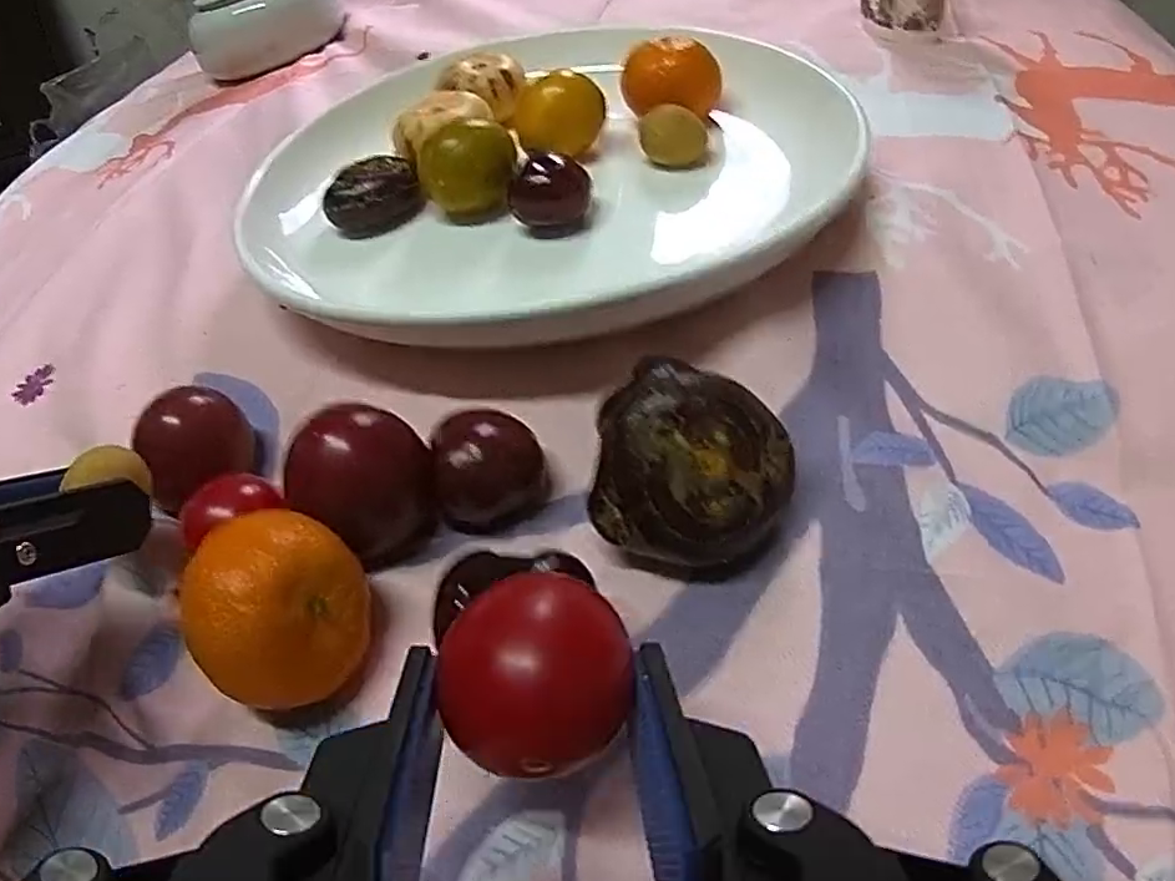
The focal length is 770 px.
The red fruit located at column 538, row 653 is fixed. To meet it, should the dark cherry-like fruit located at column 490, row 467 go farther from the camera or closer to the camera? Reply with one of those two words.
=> closer
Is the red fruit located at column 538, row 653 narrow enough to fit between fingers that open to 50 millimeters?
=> yes
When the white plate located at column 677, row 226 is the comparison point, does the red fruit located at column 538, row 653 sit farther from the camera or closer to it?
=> closer
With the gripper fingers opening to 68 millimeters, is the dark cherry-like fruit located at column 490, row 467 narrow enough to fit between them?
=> yes
